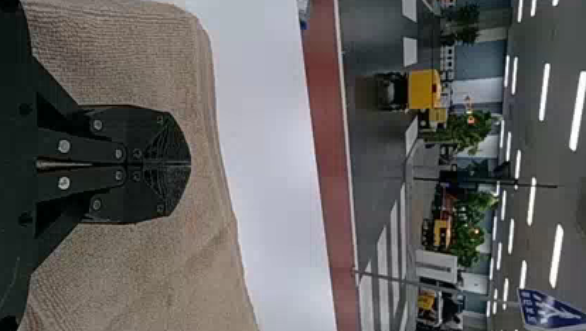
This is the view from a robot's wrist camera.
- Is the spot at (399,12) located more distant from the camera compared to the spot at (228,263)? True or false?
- True
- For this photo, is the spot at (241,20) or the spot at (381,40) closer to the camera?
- The spot at (241,20)
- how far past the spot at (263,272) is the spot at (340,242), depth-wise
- ~273.3 cm
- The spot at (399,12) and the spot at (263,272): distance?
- ~623.1 cm
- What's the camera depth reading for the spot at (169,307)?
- ~24.0 cm
